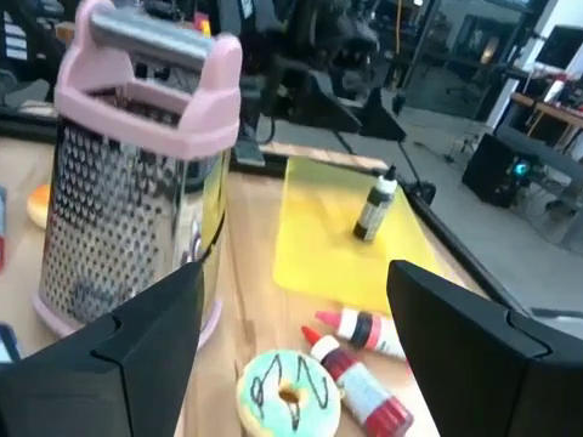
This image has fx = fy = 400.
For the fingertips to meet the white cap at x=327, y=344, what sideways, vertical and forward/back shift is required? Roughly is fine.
43 millimeters to the right, 179 millimeters down and 197 millimeters forward from the fingertips.
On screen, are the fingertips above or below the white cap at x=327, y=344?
The fingertips appear above the white cap at x=327, y=344 in the photo.
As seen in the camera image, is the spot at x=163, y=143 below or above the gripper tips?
The spot at x=163, y=143 appears above the gripper tips in the camera image.
